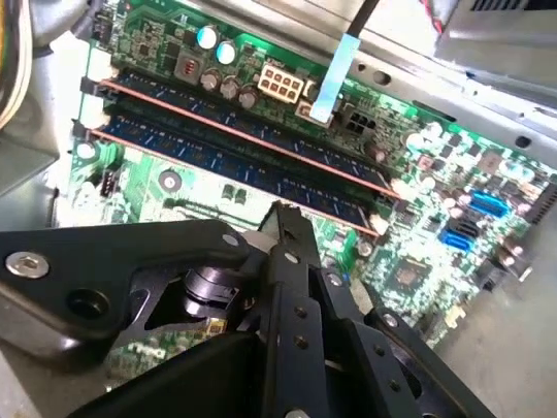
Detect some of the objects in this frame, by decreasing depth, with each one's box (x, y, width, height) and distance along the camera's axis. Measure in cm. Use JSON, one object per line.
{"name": "blue RAM module", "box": [438, 230, 36, 23], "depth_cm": 22.6}
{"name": "blue RAM module", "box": [468, 191, 43, 28], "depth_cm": 21.6}
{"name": "blue RAM module", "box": [92, 115, 286, 121], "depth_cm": 18.3}
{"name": "blue RAM module", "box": [102, 71, 293, 125], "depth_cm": 17.5}

